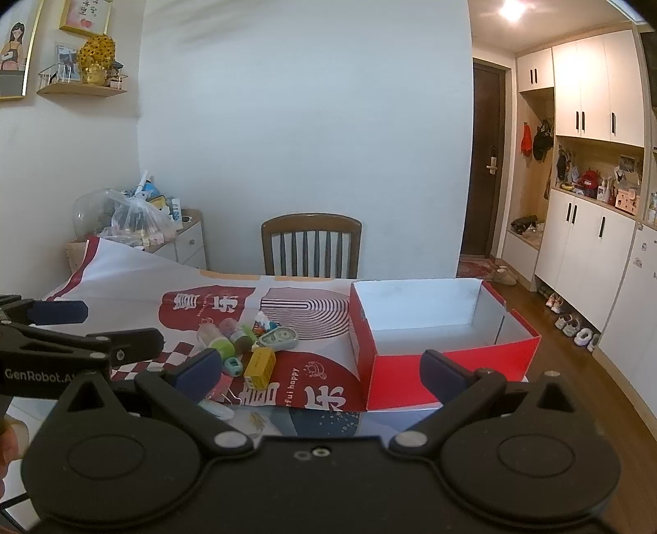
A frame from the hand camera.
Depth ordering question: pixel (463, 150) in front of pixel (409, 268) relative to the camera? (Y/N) Y
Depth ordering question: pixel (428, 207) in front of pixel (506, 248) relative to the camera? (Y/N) Y
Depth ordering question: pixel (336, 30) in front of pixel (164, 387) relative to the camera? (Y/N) N
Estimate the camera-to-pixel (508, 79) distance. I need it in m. about 2.17 meters
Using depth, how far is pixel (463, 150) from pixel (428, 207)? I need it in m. about 0.34 meters
